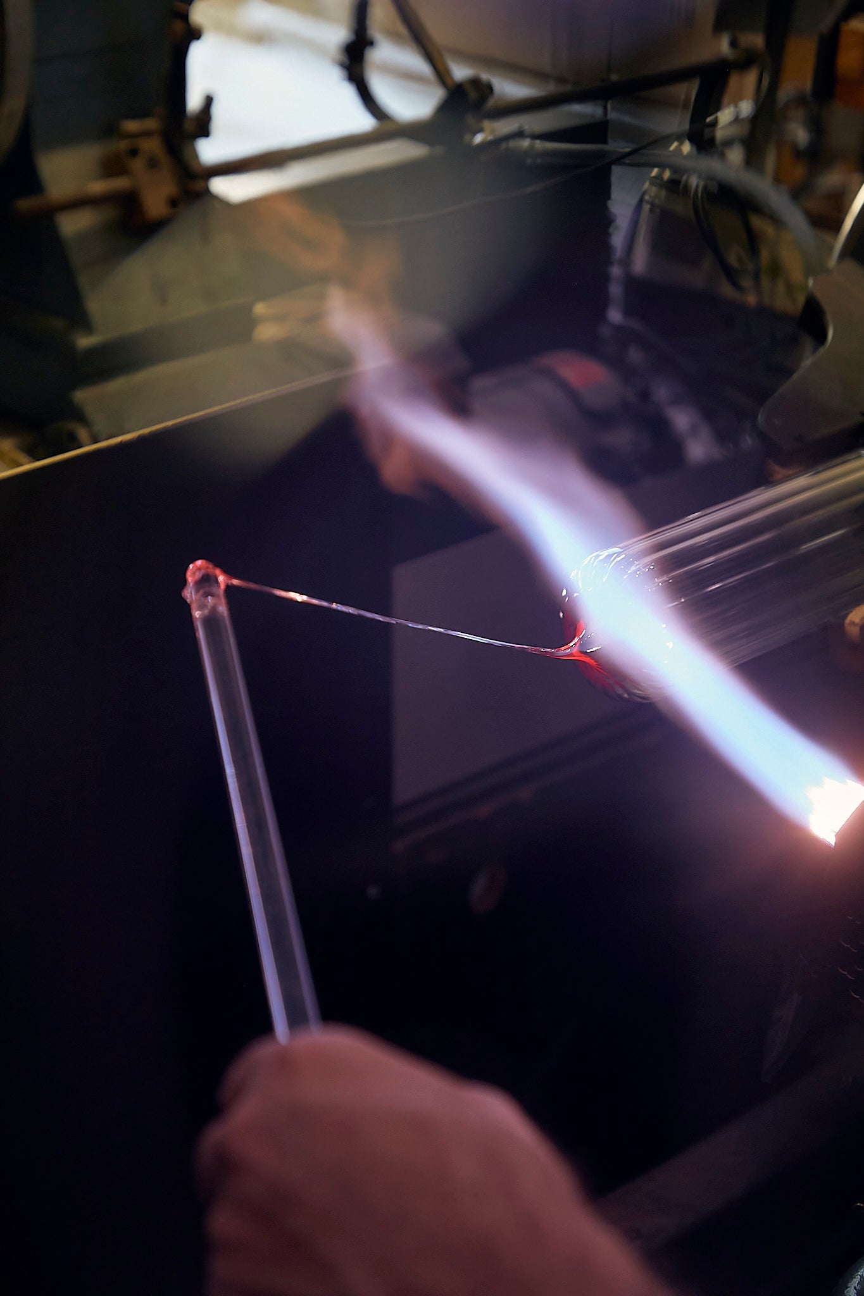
How much distance separates the camera from the glass tube @ (253,812)? Report lengths in mm. Answer in a sentence.
=> The glass tube @ (253,812) sits 397 mm from the camera.
Can you tell how far point (859,524) is from the camera? Report lengths in mm. Answer in a sentence.
=> Seen from the camera, point (859,524) lies at a depth of 482 mm.
What distance is point (47,480) from the camera at? Report lengths in mm. Answer in a sentence.
=> The camera is separated from point (47,480) by 501 mm.
Depth to point (12,576), please. Report lengths in mm. Answer in a sentence.
=> By my estimate, point (12,576) is 515 mm from the camera.
How far do you reckon the glass tube @ (253,812) is from point (47,480)? Report lengths in mm. Answer in a sentence.
=> From the glass tube @ (253,812) to point (47,480) it is 177 mm.
